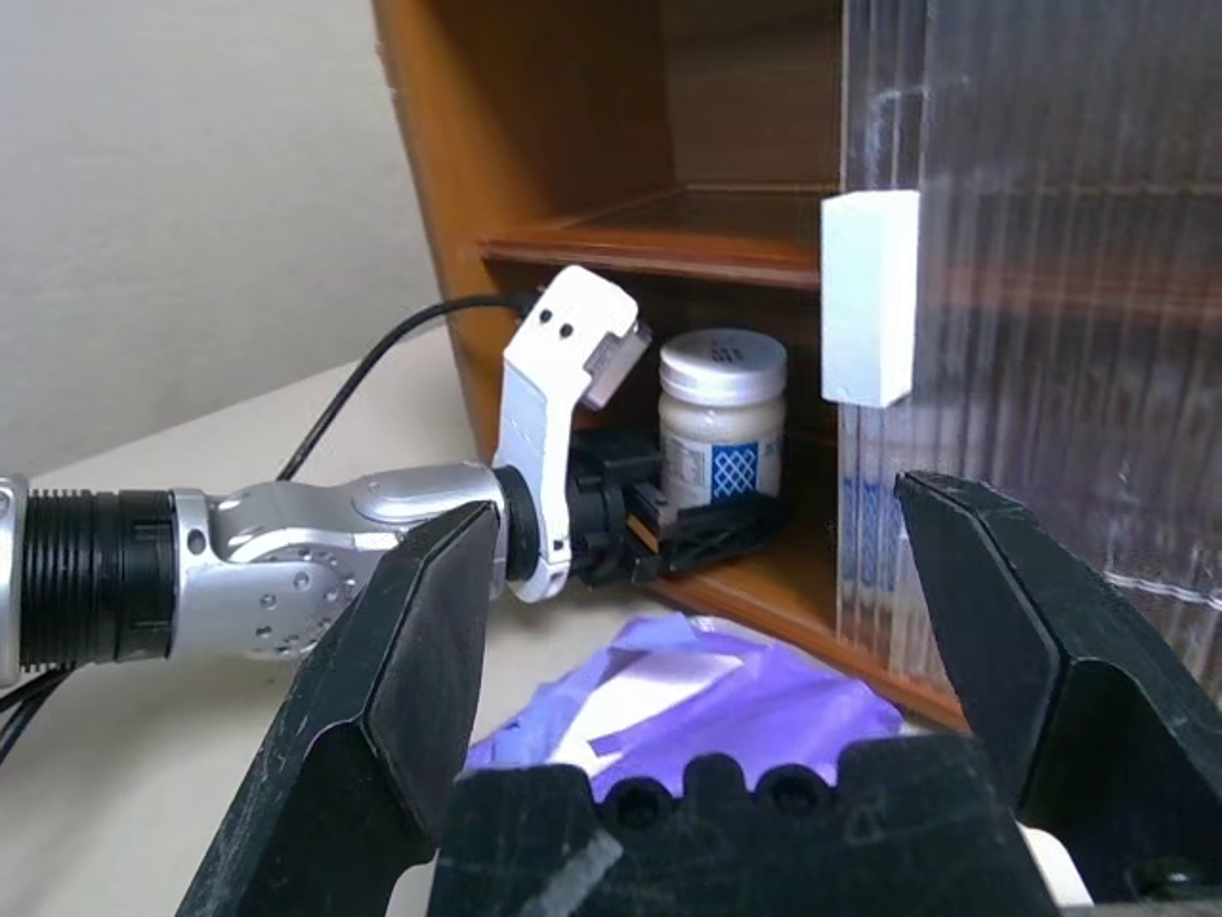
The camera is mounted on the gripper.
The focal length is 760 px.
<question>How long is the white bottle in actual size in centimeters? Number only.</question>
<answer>7.0</answer>
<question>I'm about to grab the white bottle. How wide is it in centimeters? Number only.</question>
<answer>4.8</answer>
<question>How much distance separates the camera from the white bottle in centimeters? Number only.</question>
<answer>27.9</answer>
